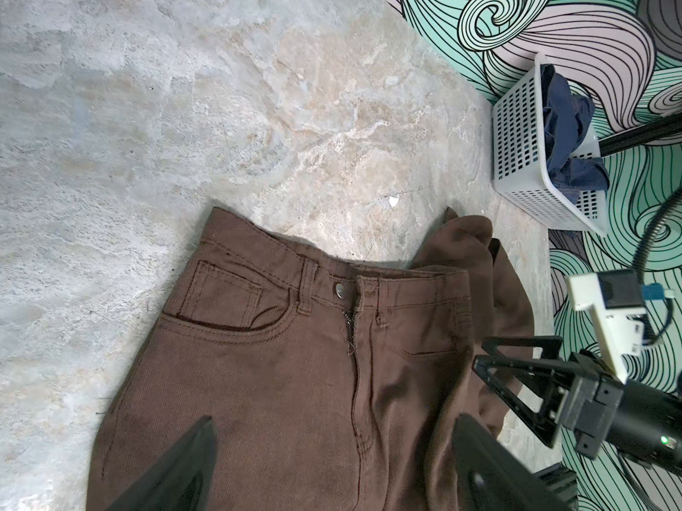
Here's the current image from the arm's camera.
(1) How far is the fabric at <335, 425> from where the picture was taken in millimetres? A rough figure will do. Just the number.
Solution: 271
(2) Depth to the white perforated basket at <520, 146>, please. Answer in millimetres. A rough figure will do. Just the number.
Solution: 547
(3) Is point <418, 343> less than 600 mm from the camera?
Solution: yes
(4) Determine whether point <482, 98> is positioned farther from the camera than point <399, 290>.
Solution: yes
